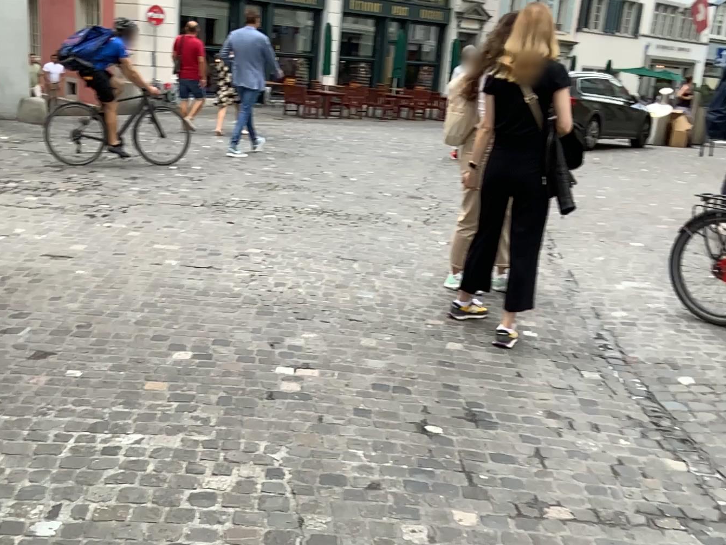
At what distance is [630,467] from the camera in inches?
131

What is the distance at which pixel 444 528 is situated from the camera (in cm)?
272

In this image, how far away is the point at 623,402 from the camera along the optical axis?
13.0ft

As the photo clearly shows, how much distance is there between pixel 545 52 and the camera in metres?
4.37

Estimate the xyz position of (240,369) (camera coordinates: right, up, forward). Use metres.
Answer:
(-0.55, -0.44, 3.87)

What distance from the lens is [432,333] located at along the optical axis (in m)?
4.62

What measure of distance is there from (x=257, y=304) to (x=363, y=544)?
2.41m

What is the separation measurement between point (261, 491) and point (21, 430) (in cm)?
98

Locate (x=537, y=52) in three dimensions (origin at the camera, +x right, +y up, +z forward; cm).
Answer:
(85, 107, 435)

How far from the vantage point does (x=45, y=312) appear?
4.42 meters

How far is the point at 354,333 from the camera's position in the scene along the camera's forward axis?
4.50 metres

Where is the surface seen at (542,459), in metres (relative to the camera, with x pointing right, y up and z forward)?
(0.68, -0.71, 3.30)

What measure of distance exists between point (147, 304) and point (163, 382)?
1.13 meters

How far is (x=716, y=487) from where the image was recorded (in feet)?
10.6

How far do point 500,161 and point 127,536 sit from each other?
2782mm

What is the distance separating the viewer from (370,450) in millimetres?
3204
